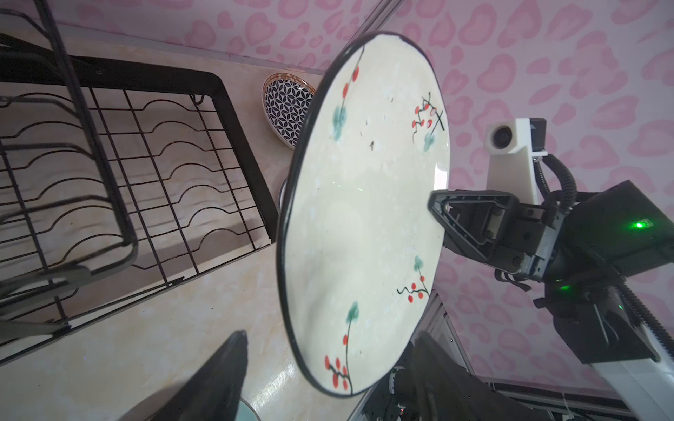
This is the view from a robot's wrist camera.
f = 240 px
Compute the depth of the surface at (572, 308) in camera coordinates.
23.5 centimeters
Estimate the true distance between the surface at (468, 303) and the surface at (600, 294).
53.4 centimeters
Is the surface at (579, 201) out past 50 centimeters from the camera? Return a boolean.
False
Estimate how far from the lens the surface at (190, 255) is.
34.0 centimeters
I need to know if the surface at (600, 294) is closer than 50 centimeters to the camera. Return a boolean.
True
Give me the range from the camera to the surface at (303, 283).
9.3 centimeters
